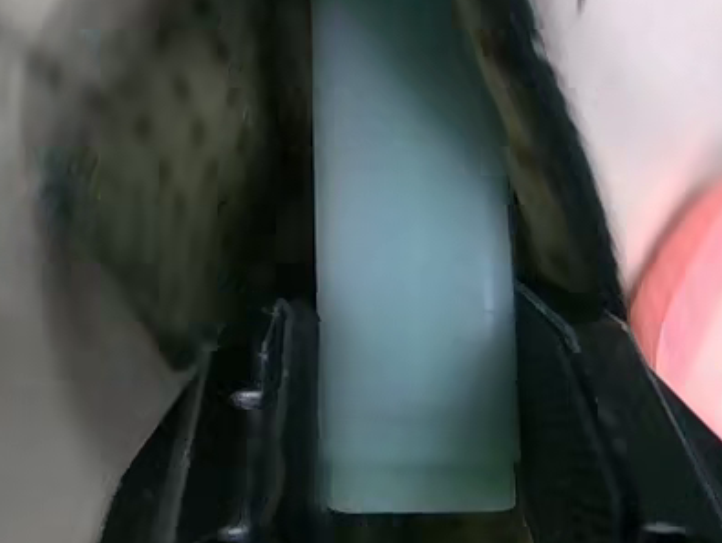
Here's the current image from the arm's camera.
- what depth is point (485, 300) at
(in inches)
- 3.3 in or so.
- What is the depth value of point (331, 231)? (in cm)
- 8.6 cm from the camera.
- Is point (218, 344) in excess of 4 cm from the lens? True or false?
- True.
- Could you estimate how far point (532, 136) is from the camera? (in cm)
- It's about 8.3 cm away.
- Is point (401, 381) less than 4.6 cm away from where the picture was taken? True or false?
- False.
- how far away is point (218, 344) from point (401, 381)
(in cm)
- Roughly 2.1 cm in a straight line.
